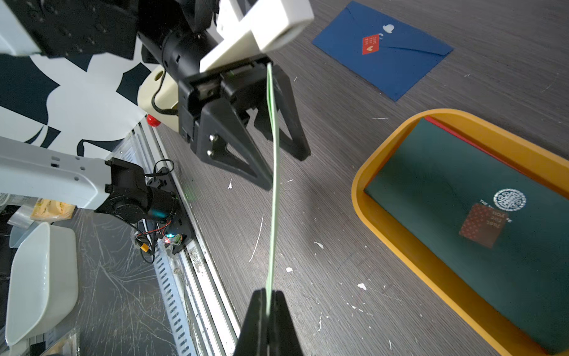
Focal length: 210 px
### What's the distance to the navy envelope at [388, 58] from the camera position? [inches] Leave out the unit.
14.6

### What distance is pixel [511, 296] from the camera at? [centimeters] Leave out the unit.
21.0

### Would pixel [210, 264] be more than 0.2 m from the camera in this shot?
yes

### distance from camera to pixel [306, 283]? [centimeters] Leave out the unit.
31.7

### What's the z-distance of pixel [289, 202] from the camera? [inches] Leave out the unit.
14.4

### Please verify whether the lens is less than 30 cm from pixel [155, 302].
no

